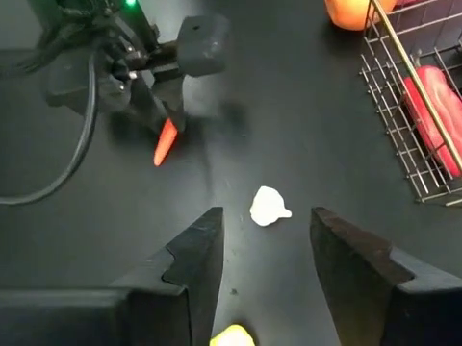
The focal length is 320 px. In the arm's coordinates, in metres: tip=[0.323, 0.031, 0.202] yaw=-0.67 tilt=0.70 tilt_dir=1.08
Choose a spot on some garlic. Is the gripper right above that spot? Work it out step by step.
Garlic: at (270, 206)
Going straight down, the gripper lands at: (286, 257)
Offset right in the picture: about -0.012 m
Offset up in the picture: about 0.044 m
Picture right, in the arm's axes = (cos(yaw), sin(yaw)) = (cos(-0.67), sin(-0.67)) = (0.784, -0.621)
Picture up, in the arm's axes = (-sin(yaw), cos(yaw)) = (0.621, 0.784)
Move = offset right * picture right + offset up * picture up = -0.012 * (0.784, -0.621) + 0.044 * (0.621, 0.784) = (0.018, 0.042) m
New position = tip + move = (0.323, 0.031) + (0.018, 0.042) = (0.341, 0.073) m
Distance to move = sqrt(0.018^2 + 0.042^2) = 0.046 m
Lined up (within 0.02 m)? 0.046 >= 0.02, so no
